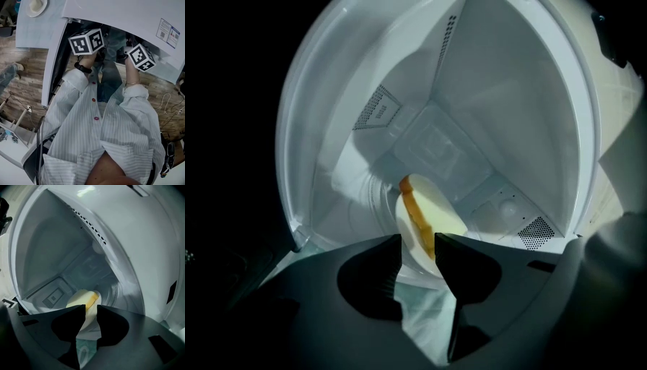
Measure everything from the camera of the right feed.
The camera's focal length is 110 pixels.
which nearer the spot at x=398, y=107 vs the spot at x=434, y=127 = The spot at x=398, y=107.
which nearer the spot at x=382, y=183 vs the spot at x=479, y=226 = The spot at x=382, y=183.
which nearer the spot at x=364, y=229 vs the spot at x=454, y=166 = The spot at x=364, y=229.
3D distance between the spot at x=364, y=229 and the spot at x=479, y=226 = 261 mm.
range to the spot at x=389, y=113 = 157 mm.
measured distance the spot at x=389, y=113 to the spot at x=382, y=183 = 116 mm.
